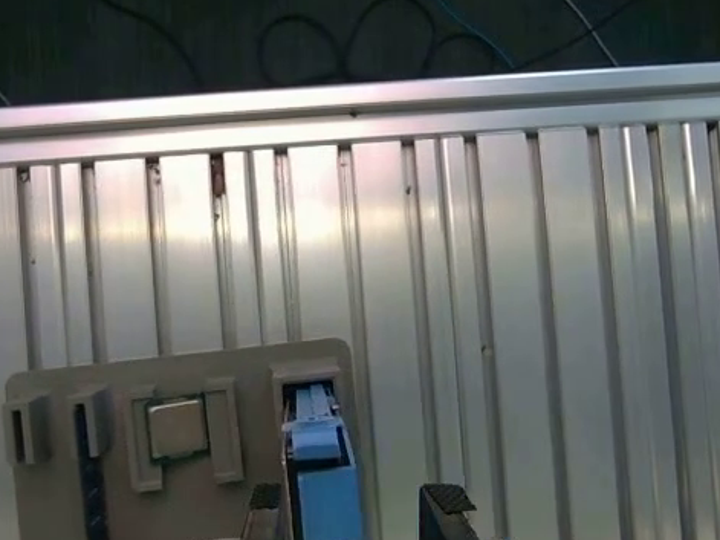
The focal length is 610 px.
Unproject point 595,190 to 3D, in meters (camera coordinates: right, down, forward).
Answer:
(0.150, -0.051, 0.399)

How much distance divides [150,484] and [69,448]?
5.4 cm

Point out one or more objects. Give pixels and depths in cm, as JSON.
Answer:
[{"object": "silver chip", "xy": [178, 427], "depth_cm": 34.4}]

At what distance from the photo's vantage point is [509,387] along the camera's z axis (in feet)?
1.262

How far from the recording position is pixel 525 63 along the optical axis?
128.9 cm

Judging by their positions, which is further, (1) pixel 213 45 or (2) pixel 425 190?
(1) pixel 213 45

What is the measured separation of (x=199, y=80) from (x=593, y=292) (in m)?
1.026

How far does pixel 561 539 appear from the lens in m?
0.385

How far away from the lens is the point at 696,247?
40.4cm

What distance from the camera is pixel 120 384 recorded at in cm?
35.0

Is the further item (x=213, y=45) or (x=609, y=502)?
(x=213, y=45)

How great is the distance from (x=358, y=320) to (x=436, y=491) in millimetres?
227

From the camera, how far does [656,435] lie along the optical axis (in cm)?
39.4

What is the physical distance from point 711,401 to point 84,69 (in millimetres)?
1213

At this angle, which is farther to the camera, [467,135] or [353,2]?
[353,2]

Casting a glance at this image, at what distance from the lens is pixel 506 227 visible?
39.0cm

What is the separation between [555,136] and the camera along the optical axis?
0.396 meters

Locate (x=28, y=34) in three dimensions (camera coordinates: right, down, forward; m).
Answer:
(-0.673, -0.479, 1.179)
